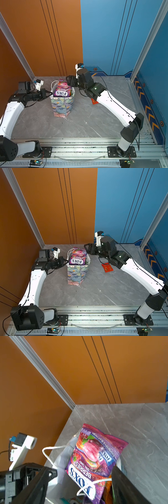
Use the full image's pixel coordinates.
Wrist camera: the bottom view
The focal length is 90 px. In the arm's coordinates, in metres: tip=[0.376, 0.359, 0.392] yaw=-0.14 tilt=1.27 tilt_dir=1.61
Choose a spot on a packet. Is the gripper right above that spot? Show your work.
Packet: pixel (93, 457)
Going straight down, the gripper lands at: (134, 499)
Error right in the picture ≈ -0.030 m
Error up in the picture ≈ 0.059 m
Picture right, in the arm's axes = (cos(yaw), sin(yaw)) = (cos(-0.14), sin(-0.14)) = (0.990, -0.140)
Picture up, in the arm's axes = (-sin(yaw), cos(yaw)) = (0.140, 0.990)
Move = error right * picture right + error up * picture up = -0.030 * (0.990, -0.140) + 0.059 * (0.140, 0.990) = (-0.021, 0.063) m
Goal = tip + move = (0.376, 0.359) + (-0.021, 0.063) = (0.355, 0.422) m
Distance to move = sqrt((-0.021)^2 + 0.063^2) = 0.066 m
Lined up (within 0.02 m)? 0.066 >= 0.02, so no
